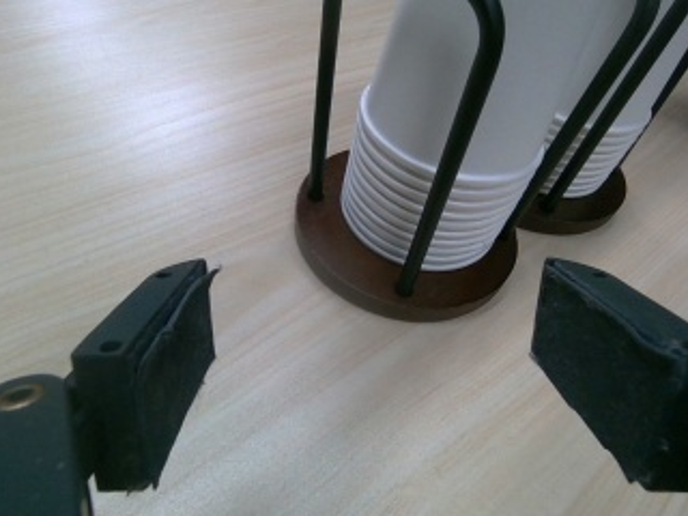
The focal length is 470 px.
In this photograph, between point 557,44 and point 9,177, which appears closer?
point 557,44

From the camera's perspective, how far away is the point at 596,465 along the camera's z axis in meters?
0.173

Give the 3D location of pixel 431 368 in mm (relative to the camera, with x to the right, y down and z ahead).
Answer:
(34, 44, 187)

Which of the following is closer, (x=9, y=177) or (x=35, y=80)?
(x=9, y=177)

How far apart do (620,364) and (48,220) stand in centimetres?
22.2

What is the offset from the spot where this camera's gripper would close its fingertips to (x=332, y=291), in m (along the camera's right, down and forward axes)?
(-0.011, 0.007, 0.089)

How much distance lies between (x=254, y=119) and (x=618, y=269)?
0.216 m

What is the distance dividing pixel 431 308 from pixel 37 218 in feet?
0.585

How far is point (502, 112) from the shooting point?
0.495ft

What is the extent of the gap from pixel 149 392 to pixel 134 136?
21.8cm

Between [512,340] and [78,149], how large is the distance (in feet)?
0.764

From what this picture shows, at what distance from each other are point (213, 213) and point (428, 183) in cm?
10.7

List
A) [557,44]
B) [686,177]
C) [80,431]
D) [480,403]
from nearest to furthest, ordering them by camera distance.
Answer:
[80,431] → [557,44] → [480,403] → [686,177]

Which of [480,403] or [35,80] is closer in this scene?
[480,403]

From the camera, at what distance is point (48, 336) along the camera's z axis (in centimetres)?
17.0

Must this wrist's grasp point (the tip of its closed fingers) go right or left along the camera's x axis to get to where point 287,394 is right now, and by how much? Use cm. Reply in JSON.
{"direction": "left", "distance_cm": 2.6}

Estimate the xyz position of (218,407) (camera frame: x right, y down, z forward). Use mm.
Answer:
(-45, 53, 164)

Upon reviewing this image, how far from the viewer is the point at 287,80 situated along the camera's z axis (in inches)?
12.29

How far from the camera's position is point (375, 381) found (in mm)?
180

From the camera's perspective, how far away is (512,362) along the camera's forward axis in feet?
0.641

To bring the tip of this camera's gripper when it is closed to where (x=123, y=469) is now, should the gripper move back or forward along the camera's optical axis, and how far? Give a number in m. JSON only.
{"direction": "back", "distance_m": 0.046}

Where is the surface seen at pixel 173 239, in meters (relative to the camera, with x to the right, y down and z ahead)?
(-0.077, -0.008, 0.209)

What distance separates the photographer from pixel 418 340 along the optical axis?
0.195 meters

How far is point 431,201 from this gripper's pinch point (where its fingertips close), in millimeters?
54

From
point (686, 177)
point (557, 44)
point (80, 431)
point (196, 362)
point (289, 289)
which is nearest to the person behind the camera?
point (80, 431)

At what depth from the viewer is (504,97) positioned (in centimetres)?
14.7

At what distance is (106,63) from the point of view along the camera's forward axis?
0.293m
